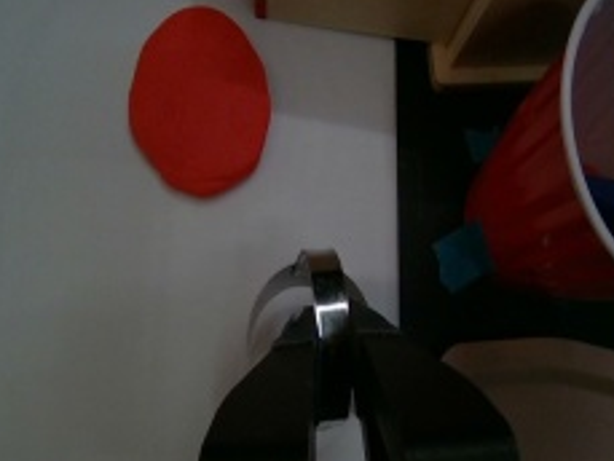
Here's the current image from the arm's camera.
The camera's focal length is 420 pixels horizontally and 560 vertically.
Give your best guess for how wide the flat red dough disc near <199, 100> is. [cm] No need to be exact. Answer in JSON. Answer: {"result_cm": 8}
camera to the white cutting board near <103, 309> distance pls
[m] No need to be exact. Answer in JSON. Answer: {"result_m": 0.22}
